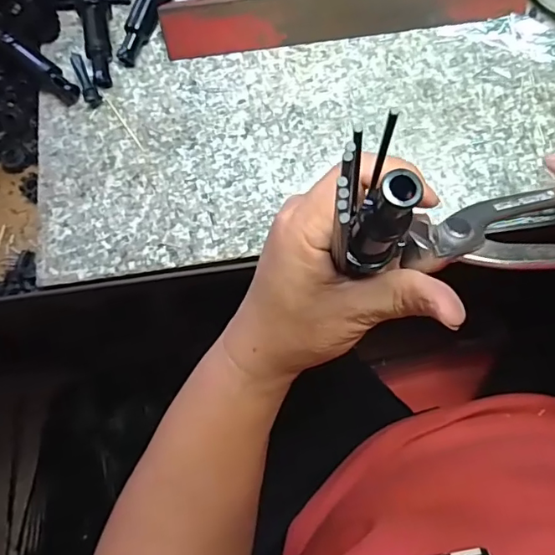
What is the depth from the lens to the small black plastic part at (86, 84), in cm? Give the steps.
Edge pixels: (71, 54), (98, 107)
Actual span across the line of sight ≈ 4.3 cm
Span in pixels = √((98 - 71)² + (107 - 54)²) = 59 px
Focal length ≈ 520 px
Depth = focal length · actual span / span in pixels = 520 · 4.3 / 59 = 37.9 cm
